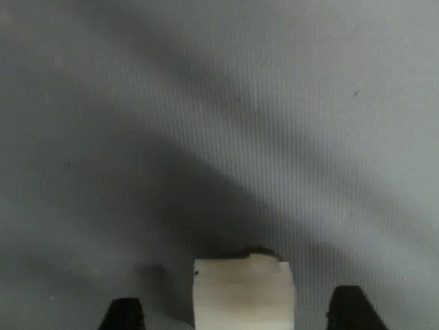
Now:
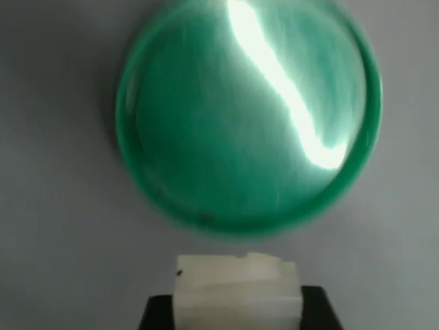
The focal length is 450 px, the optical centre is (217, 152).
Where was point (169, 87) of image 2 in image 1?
out of view
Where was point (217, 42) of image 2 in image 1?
out of view
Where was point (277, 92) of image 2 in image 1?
out of view
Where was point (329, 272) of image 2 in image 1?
[6, 141]
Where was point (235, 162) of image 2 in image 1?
out of view
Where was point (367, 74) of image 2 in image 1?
out of view
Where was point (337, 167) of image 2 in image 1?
out of view
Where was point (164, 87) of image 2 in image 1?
out of view
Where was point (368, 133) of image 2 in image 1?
out of view
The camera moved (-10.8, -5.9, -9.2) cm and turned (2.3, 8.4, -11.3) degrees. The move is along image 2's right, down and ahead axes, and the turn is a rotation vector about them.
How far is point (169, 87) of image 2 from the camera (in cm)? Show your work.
Same point in image 1: out of view, so can't triangulate
Depth ≈ 15.0 cm
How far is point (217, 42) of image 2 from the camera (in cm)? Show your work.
Same point in image 1: out of view, so can't triangulate
Depth ≈ 14.6 cm
